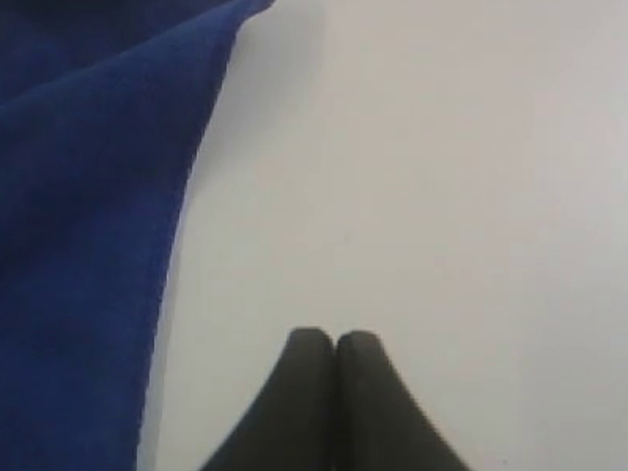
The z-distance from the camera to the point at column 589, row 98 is 239 mm.
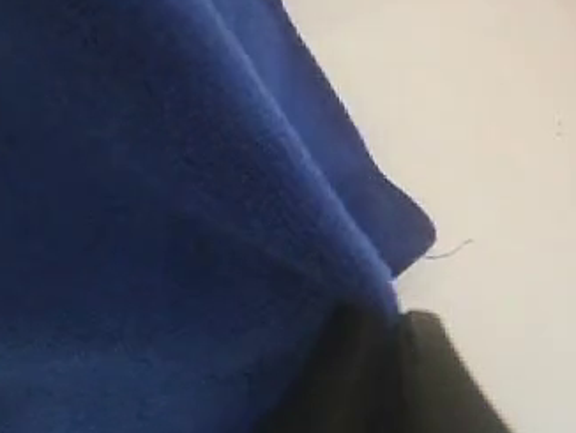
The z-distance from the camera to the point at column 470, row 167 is 374 mm.
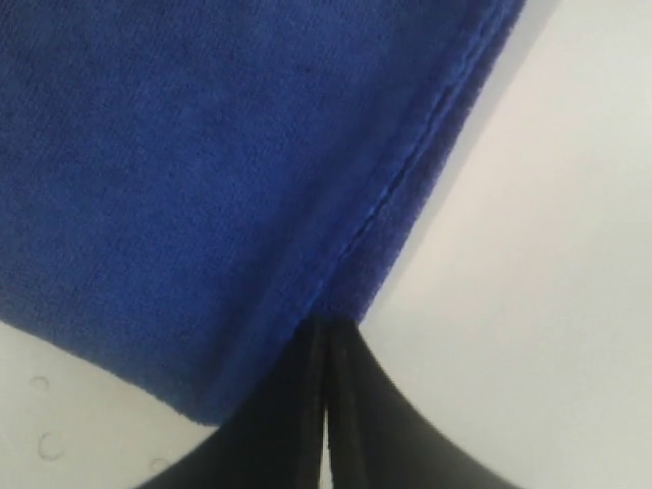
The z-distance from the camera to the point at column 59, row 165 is 124 mm.
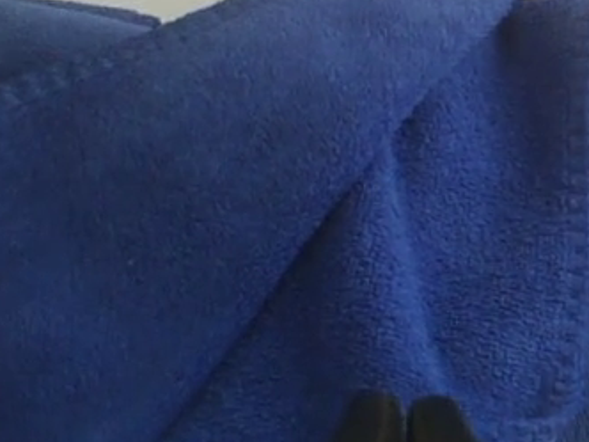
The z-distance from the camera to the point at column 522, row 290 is 177 mm.
